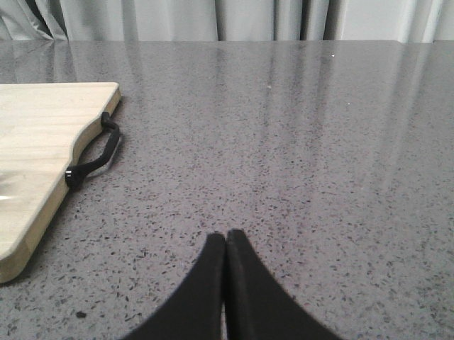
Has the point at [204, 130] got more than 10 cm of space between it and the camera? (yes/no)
yes
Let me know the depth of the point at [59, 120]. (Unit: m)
~0.313 m
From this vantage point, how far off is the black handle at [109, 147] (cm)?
~28.3 cm
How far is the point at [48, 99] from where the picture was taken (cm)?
~35.7 cm
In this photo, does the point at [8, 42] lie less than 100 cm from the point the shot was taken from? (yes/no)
yes
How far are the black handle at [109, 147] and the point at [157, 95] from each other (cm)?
~15.7 cm
